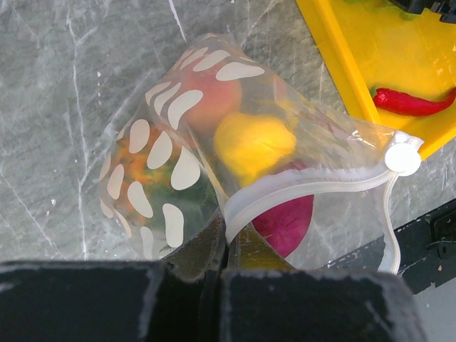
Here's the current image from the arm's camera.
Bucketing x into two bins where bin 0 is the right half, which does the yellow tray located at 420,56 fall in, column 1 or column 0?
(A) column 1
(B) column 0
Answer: (B) column 0
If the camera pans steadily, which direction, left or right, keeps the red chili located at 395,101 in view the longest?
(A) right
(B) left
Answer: (A) right
